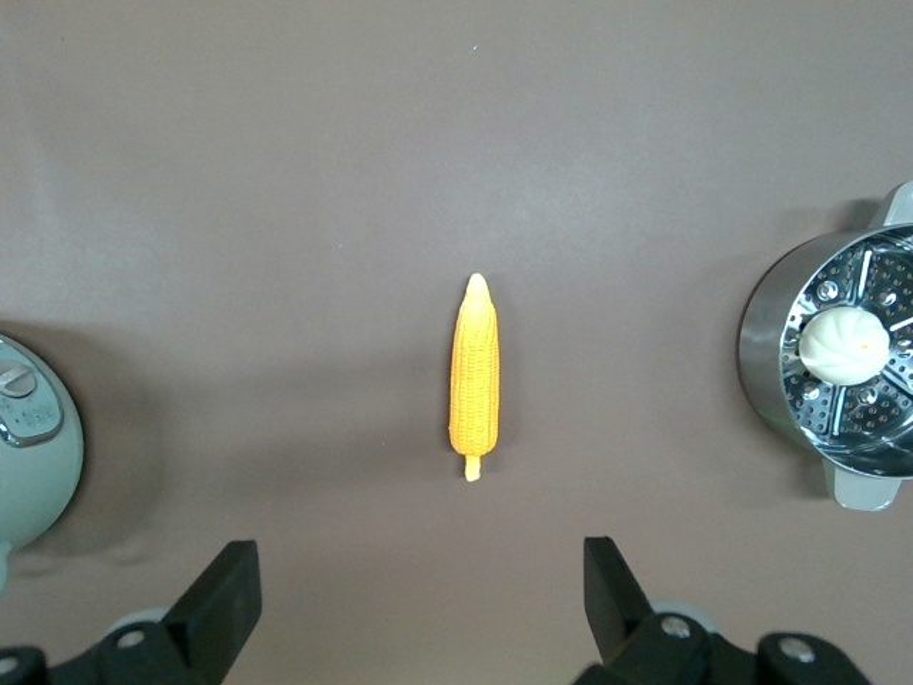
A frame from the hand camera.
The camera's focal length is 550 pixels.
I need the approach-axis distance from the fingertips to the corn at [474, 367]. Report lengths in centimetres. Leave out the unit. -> 38.3
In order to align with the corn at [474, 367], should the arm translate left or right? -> right
